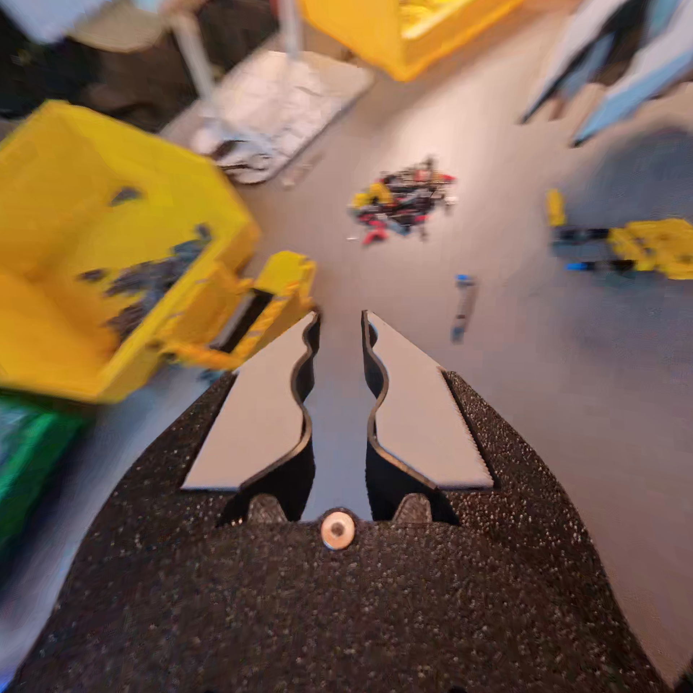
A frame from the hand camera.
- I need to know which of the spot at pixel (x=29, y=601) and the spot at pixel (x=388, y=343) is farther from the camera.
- the spot at pixel (x=29, y=601)
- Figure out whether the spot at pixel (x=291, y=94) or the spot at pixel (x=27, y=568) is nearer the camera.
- the spot at pixel (x=27, y=568)
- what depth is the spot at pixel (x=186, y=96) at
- 1.810m
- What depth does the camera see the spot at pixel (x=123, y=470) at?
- 0.269m
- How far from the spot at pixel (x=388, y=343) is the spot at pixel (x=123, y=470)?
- 0.296m
